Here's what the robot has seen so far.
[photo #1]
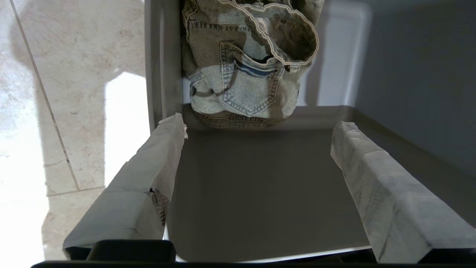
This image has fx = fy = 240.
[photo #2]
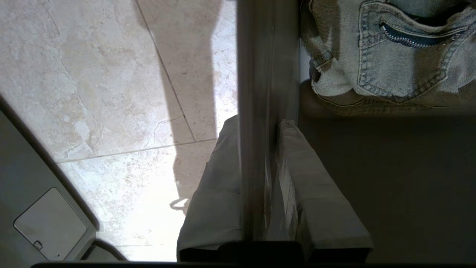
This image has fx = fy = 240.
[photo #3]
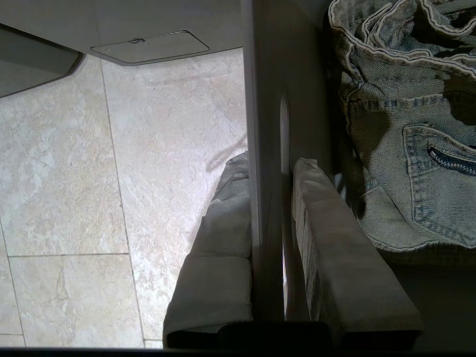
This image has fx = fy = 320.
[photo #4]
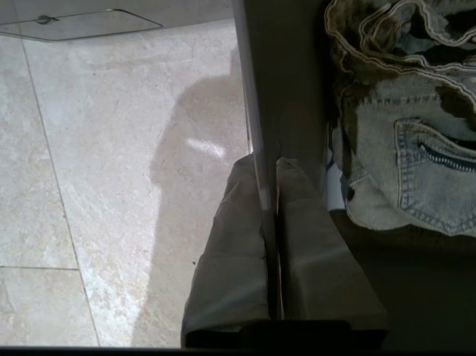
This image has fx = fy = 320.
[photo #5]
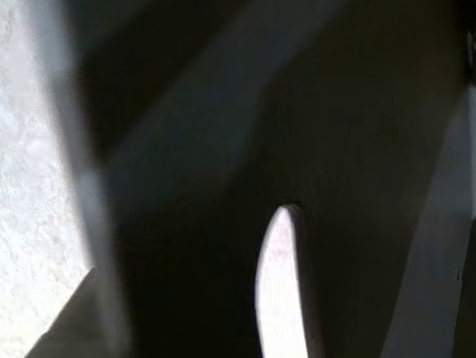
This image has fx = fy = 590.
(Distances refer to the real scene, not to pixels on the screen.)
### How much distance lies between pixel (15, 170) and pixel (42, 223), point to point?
Approx. 4.4cm

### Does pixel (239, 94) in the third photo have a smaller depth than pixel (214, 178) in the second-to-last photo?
No

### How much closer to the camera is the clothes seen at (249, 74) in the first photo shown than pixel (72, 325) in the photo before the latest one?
29.8cm

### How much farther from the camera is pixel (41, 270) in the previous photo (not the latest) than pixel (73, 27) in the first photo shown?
23.1cm

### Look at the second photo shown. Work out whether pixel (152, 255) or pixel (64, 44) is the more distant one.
Pixel (152, 255)

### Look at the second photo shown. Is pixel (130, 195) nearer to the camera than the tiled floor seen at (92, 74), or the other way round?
The tiled floor seen at (92, 74)

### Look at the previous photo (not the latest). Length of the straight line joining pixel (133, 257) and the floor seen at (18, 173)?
Approx. 25.6cm

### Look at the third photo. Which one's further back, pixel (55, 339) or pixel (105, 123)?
Pixel (55, 339)

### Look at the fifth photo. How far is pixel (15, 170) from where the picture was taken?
Approx. 46.2cm

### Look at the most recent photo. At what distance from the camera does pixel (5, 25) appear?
Approx. 42.0cm

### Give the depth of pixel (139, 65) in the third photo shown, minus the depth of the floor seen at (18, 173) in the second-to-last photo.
8.7cm

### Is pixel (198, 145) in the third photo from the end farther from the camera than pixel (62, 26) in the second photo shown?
Yes

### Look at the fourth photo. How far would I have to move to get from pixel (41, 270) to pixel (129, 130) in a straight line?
Approx. 35.3cm

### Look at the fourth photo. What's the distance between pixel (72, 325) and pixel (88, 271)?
Approx. 14.2cm

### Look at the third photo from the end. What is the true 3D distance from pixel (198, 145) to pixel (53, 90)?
Approx. 36.2cm

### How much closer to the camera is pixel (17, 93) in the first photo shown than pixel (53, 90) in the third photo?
32.2cm

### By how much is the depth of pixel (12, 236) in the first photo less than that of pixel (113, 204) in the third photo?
25.1cm

